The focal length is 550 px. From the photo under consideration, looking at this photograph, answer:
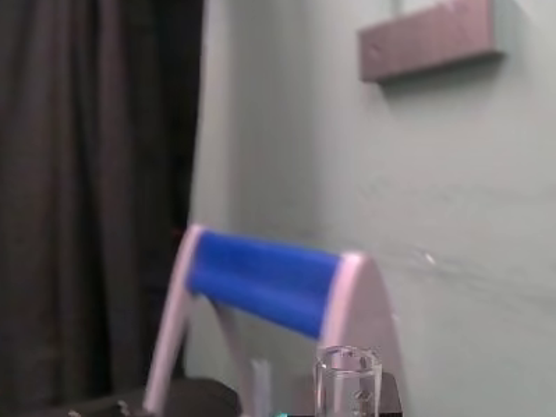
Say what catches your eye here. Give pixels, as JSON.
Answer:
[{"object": "tube", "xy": [349, 385]}]

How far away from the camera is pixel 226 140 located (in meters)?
1.405

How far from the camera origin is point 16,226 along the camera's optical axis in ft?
3.866

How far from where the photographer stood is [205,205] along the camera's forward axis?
1.531 meters

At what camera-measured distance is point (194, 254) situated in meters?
0.647

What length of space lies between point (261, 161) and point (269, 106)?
0.127 metres

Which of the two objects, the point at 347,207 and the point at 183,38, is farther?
the point at 183,38

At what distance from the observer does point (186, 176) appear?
1266 mm

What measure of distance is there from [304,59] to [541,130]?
1.790ft

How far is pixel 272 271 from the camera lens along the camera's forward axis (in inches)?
20.17

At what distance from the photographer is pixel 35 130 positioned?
3.814ft

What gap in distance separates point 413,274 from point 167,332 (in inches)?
16.86

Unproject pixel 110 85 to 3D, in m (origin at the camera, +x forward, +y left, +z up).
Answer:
(0.995, 0.299, 0.220)

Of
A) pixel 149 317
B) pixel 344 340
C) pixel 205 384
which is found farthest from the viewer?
pixel 149 317

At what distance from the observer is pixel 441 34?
0.761 metres

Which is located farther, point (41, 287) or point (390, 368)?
point (41, 287)

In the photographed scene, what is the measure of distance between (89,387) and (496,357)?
2.511ft

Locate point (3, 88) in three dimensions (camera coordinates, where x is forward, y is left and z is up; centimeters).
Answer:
(118.1, 57.8, 25.3)
